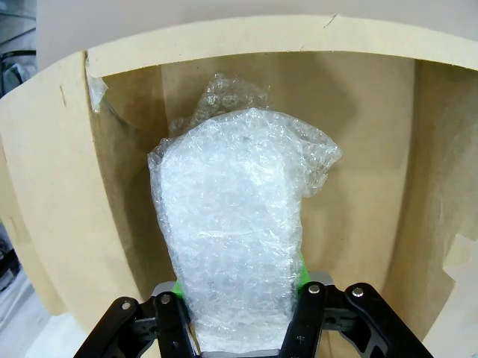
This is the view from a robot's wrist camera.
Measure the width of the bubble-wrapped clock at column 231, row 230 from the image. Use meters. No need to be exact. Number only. 0.06
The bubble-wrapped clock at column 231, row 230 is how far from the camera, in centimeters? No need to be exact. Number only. 10
